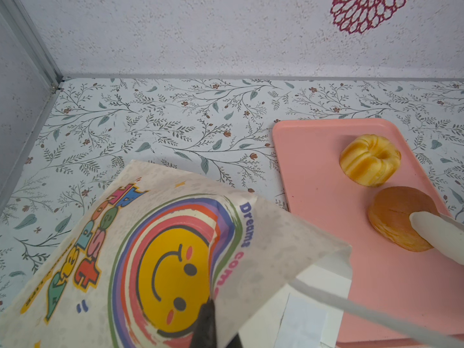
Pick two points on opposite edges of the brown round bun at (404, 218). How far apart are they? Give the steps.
Physical span ≈ 9.1 cm
Edge pixels: (392, 241), (421, 191)
Span in the image = √((421 − 392)² + (241 − 191)²) = 58 px
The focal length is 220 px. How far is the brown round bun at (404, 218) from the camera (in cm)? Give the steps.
Depth = focal length × physical span ÷ span in the image = 220 × 9.1 ÷ 58 = 34.5 cm
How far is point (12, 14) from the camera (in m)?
0.439
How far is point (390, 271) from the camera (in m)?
0.328
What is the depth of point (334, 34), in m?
0.507
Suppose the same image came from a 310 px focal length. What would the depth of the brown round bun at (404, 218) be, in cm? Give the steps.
Depth = focal length × physical span ÷ span in the image = 310 × 9.1 ÷ 58 = 48.6 cm
